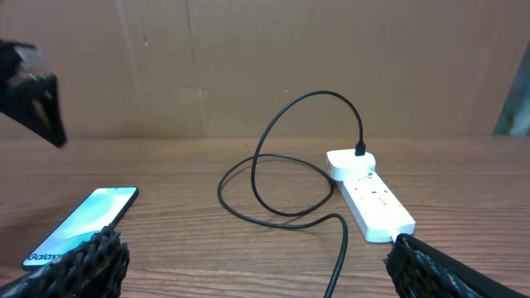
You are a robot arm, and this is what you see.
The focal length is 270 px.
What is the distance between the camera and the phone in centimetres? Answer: 39.1 cm
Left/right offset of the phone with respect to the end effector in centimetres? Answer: left by 23.9 cm
